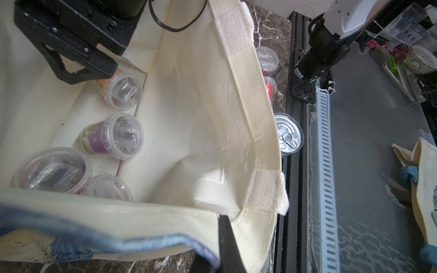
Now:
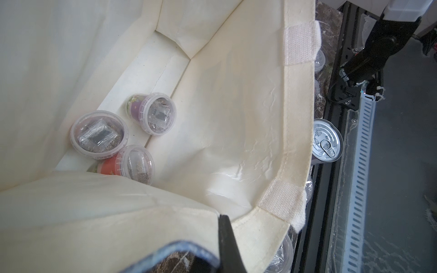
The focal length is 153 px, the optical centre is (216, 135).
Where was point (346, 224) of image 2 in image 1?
[319, 213]
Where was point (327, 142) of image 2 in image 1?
[288, 135]
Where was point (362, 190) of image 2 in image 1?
[330, 176]
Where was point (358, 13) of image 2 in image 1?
[304, 21]
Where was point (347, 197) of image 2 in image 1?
[317, 186]
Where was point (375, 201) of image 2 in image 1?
[342, 186]
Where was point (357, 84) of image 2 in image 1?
[311, 80]
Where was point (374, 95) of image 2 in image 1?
[327, 89]
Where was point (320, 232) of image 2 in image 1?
[296, 226]
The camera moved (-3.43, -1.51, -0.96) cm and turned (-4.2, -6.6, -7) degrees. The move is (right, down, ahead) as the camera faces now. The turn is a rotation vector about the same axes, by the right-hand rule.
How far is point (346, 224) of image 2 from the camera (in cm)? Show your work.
Same point in image 1: (319, 213)
Lens distortion: small, but non-square pixels can throw off triangulation
Depth by eye: about 31.3 cm
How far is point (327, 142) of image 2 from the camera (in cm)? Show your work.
Same point in image 1: (288, 135)
Lens distortion: small
Corrected for the turn = (288, 135) rotated by (4.2, 6.6, 7) degrees = (311, 134)
Shift in x = 311 - 327 = -16 px
Pixels from centre = 311 - 216 = 95 px
Depth = (focal length * move right - pixels from centre * move ahead) / shift = (153 * (-3.43) - 95 * (-0.96)) / (-16) = (-524.79 - (-91.2)) / (-16) = -433.59 / (-16) = 27.1 cm
